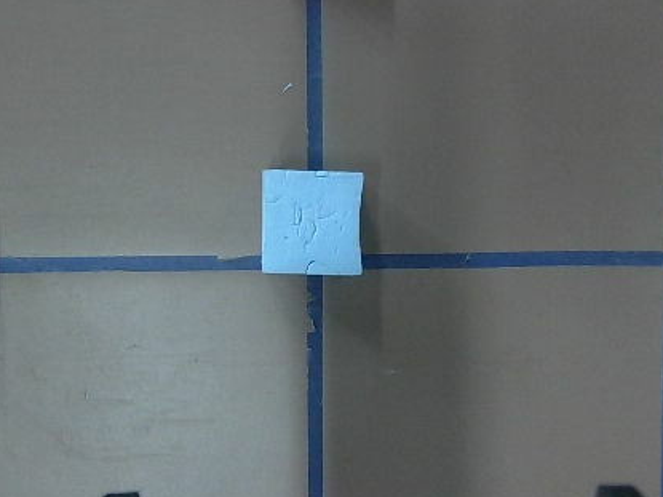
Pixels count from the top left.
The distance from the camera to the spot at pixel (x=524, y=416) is 50.0 centimeters.
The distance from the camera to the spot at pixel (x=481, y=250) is 49.0 centimeters.
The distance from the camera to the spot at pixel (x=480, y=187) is 48.7 centimeters.
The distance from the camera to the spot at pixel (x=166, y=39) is 46.8 centimeters.
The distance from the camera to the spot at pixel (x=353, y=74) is 47.7 centimeters.
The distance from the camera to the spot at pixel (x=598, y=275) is 49.6 centimeters.
